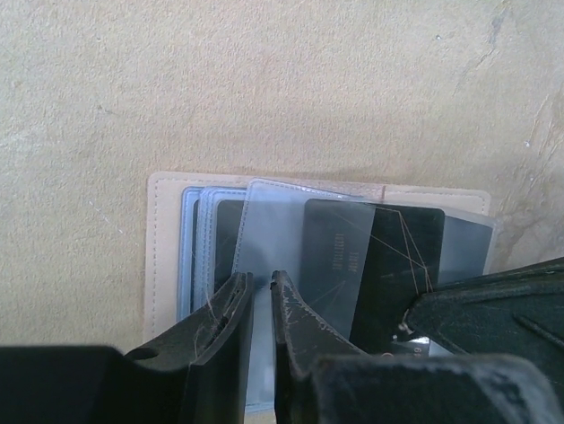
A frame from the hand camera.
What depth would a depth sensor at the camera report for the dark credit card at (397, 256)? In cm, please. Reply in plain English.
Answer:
The camera is separated from the dark credit card at (397, 256) by 17.7 cm.
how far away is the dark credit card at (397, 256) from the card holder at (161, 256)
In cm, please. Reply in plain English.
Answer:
The card holder at (161, 256) and the dark credit card at (397, 256) sit about 10.4 cm from each other.
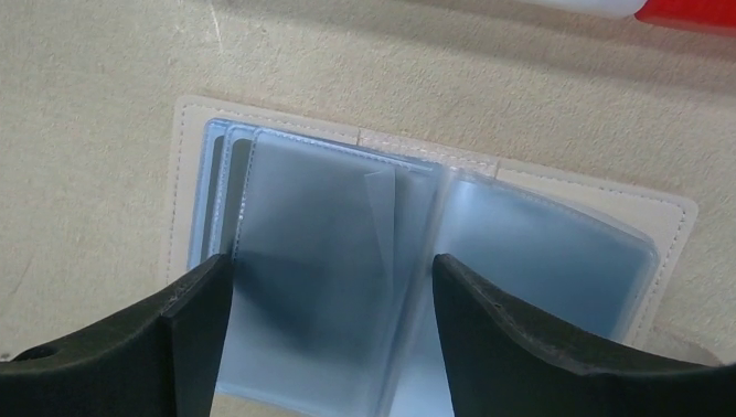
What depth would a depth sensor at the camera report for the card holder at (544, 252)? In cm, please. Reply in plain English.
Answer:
The camera is separated from the card holder at (544, 252) by 15.4 cm.
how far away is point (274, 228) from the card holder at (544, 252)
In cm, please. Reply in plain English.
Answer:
The card holder at (544, 252) and point (274, 228) sit about 8.7 cm from each other.
